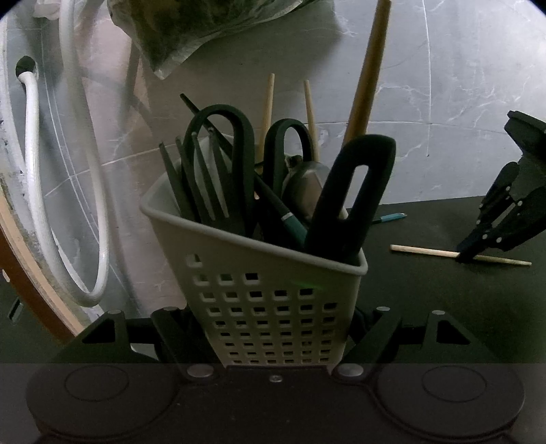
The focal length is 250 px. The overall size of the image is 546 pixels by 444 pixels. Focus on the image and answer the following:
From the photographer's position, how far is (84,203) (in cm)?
37.7

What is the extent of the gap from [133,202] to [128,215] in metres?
0.03

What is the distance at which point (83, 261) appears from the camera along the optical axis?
37.3cm

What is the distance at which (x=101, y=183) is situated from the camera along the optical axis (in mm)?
321

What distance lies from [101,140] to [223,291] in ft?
1.25

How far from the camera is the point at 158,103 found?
0.983 feet

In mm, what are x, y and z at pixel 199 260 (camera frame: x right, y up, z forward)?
(-27, -9, 88)

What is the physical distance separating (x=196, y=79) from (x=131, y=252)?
0.34 metres

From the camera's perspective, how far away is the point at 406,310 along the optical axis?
0.23m

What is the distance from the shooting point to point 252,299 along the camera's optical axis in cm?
9.7

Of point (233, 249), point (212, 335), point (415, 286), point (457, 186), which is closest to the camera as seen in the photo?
point (233, 249)

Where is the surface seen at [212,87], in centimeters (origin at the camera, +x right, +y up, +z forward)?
(-8.4, 19.8, 29.5)

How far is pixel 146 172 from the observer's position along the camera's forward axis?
1.174 ft

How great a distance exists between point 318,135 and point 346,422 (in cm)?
35.4

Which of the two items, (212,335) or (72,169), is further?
(72,169)

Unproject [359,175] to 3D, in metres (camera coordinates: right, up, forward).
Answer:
(0.133, 0.093, 0.378)

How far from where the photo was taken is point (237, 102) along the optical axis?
12.21 inches

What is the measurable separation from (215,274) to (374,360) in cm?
6.1

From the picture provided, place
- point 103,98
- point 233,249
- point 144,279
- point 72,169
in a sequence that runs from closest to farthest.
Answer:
point 233,249 < point 103,98 < point 72,169 < point 144,279

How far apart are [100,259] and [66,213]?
115mm

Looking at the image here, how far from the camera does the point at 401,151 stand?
356 mm

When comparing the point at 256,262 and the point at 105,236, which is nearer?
the point at 256,262

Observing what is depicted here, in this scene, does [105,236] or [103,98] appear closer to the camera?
[103,98]
